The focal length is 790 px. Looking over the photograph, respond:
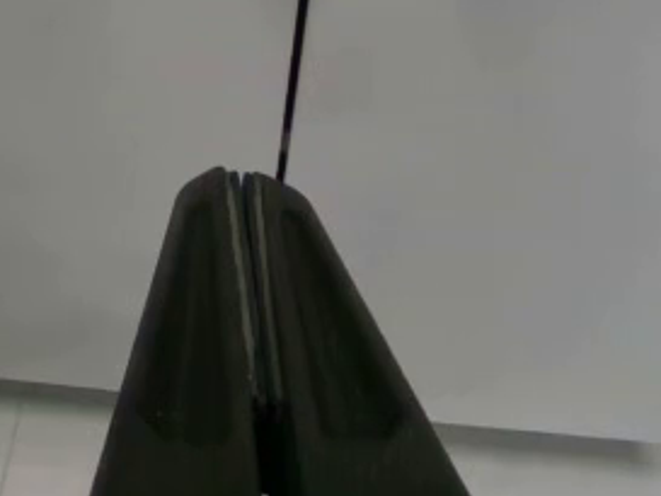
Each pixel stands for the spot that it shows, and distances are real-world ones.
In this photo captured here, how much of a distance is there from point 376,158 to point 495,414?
312 millimetres

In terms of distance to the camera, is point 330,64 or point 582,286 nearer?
point 330,64

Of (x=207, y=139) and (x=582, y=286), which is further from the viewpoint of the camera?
(x=582, y=286)

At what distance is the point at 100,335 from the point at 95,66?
0.265 meters

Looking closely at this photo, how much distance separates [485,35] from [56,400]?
1.653ft

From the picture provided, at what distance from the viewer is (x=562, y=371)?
0.572 meters

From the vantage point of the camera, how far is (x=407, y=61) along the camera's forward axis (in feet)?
1.110

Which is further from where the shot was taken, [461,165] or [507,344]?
[507,344]

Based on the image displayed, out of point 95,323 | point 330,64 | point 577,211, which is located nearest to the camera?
point 330,64

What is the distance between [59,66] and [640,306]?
1.180 feet

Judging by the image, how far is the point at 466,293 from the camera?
49.4 cm

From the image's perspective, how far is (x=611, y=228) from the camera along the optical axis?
438 millimetres

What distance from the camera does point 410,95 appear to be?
35.4 centimetres

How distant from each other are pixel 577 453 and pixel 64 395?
0.432 metres

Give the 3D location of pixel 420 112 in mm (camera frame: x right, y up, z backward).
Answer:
(38, 61, -365)

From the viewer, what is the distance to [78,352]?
0.568 meters

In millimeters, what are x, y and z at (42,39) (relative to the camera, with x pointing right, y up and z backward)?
(-123, 90, -319)

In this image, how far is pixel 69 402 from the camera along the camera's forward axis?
2.188ft

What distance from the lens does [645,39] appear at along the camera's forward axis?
1.090 ft

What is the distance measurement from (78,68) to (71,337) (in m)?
0.273

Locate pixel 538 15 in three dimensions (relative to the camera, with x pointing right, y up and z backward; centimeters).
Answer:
(7.8, 9.0, -32.0)

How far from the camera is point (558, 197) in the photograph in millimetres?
416

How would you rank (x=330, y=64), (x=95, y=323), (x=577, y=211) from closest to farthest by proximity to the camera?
(x=330, y=64), (x=577, y=211), (x=95, y=323)
